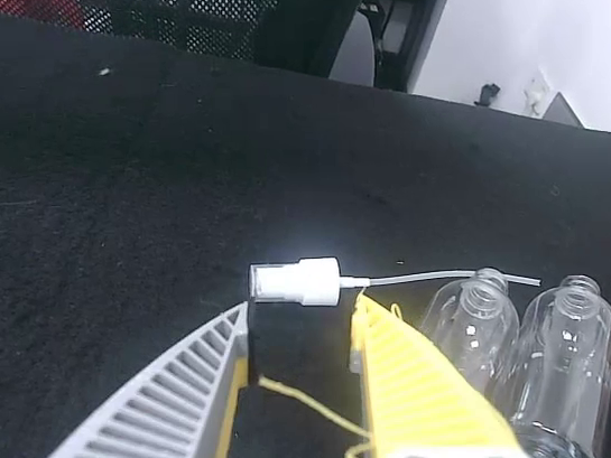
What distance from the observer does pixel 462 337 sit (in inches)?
8.60

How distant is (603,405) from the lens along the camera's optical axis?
19.6cm

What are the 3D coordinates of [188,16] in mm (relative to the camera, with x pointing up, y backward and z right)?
(220, -532, -120)

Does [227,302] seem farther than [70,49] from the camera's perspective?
No

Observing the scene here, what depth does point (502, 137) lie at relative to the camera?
420 millimetres

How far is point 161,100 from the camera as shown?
357mm

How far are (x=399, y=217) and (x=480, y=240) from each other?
5.3 centimetres

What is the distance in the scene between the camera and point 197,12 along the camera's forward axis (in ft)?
1.72

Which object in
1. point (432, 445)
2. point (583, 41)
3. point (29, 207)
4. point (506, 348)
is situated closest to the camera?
point (432, 445)

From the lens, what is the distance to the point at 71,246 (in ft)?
0.83

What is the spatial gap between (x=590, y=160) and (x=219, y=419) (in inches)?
16.52

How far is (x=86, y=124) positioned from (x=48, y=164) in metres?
0.04

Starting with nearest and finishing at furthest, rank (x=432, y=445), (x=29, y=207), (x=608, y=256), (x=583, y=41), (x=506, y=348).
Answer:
(x=432, y=445) < (x=506, y=348) < (x=29, y=207) < (x=608, y=256) < (x=583, y=41)

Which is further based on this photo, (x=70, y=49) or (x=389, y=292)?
(x=70, y=49)

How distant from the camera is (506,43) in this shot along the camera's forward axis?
184.9 cm

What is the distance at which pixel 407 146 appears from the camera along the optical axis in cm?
38.0

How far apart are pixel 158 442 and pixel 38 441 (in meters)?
0.13

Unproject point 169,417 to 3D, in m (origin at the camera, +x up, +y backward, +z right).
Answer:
(-0.033, -0.089, -0.024)

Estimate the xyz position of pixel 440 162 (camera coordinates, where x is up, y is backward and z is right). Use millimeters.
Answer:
(49, -374, 99)

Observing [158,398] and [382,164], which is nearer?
[158,398]

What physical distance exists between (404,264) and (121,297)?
0.15 meters

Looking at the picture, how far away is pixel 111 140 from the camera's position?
0.32m

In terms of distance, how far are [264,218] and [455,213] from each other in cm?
12.9
